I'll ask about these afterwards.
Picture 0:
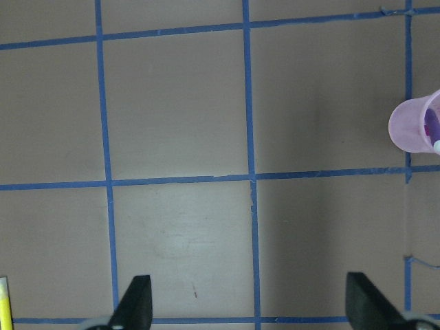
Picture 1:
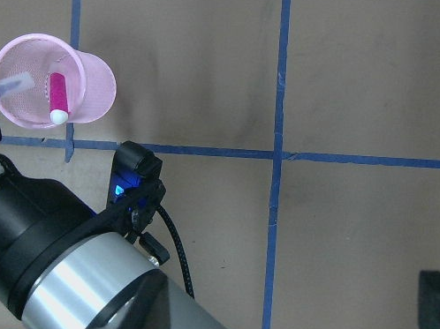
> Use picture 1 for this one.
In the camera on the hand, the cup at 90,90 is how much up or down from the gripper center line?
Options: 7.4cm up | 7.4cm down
7.4cm up
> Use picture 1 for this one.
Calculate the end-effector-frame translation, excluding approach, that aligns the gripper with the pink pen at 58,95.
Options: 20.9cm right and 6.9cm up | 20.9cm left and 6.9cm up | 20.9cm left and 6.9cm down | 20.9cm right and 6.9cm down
20.9cm left and 6.9cm up
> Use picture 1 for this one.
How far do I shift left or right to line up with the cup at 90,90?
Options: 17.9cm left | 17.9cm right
17.9cm left
